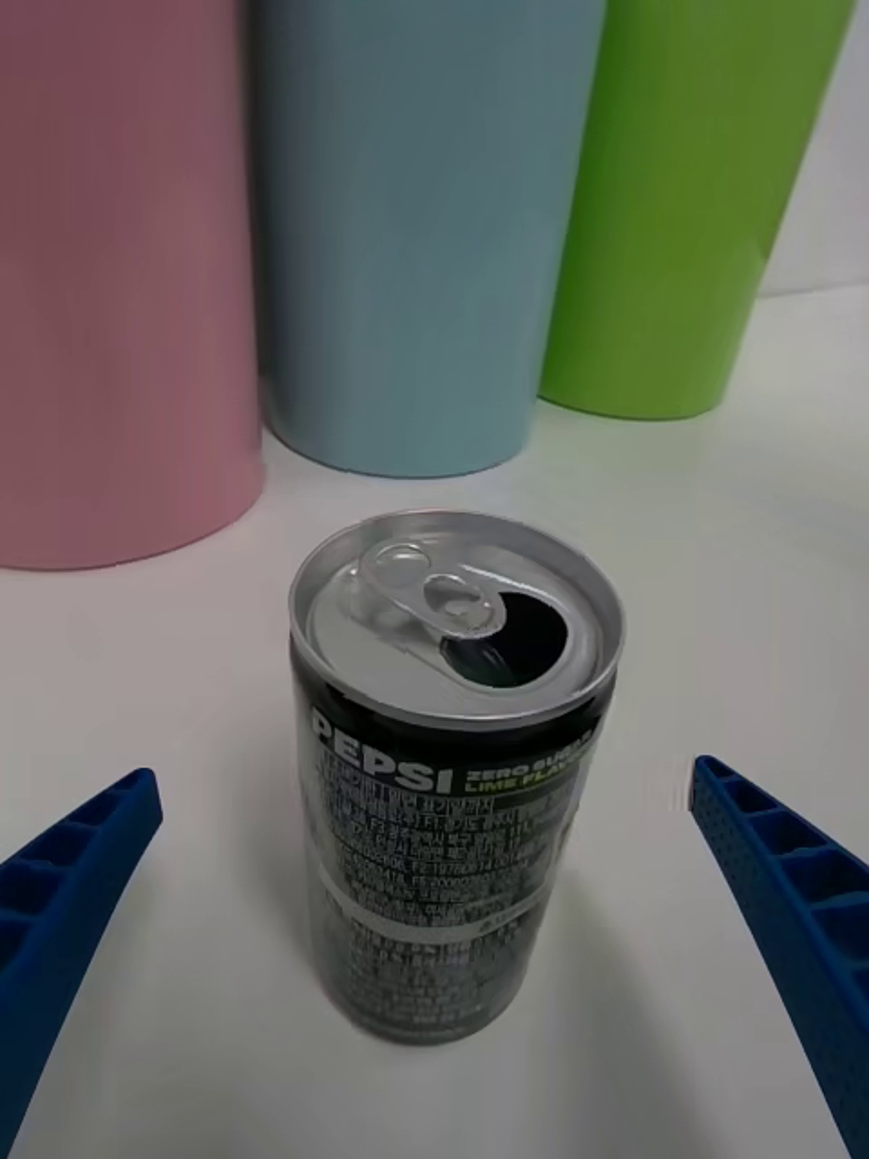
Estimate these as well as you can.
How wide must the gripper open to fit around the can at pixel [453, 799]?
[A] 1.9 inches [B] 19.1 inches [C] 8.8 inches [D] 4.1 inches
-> A
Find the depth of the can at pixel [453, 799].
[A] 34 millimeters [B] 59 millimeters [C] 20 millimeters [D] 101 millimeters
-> D
